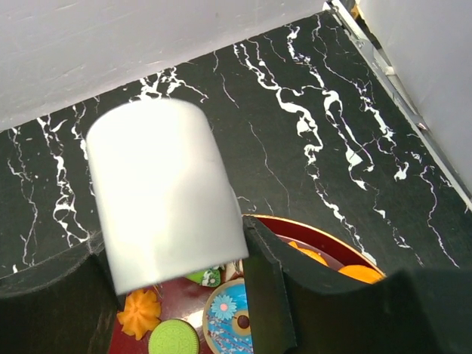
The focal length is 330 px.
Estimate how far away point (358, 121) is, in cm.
35.4
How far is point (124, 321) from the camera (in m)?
0.299
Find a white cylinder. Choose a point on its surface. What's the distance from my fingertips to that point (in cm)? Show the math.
Where the fingertips would meet: pixel (186, 223), depth ≈ 14.9 cm
White cylinder: pixel (158, 189), depth ≈ 10.5 cm
Forward = object depth - fingertip depth = 10.5 - 14.9 = -4.4 cm
Right of the fingertips ≈ -0.6 cm
Down from the fingertips ≈ -1.6 cm
Straight-line distance = √(forward² + right² + down²) = √((-4.4)² + (-0.6)² + (-1.6)²) = 4.7 cm
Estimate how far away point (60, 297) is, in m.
0.068
